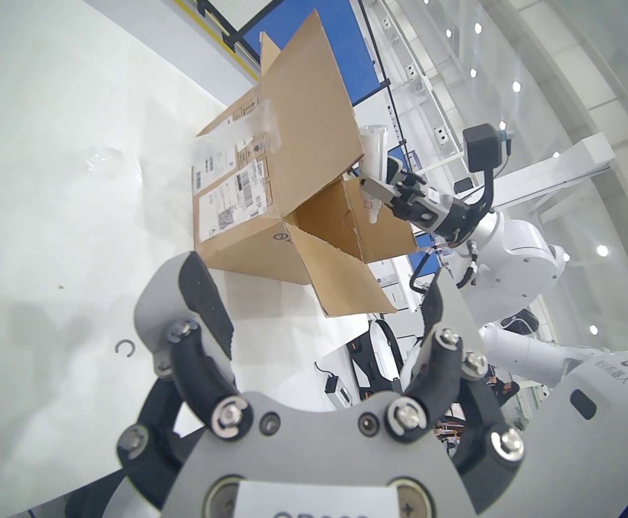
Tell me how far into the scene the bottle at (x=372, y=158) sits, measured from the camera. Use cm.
31.4 centimeters
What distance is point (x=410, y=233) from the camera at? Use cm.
50.6 centimeters
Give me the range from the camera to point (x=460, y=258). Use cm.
34.7 centimeters
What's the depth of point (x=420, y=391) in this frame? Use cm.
6.7 centimeters
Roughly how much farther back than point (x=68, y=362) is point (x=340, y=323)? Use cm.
50.2 centimeters
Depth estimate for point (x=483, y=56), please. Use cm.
461.2 centimeters
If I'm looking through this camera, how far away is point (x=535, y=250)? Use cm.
28.3 centimeters
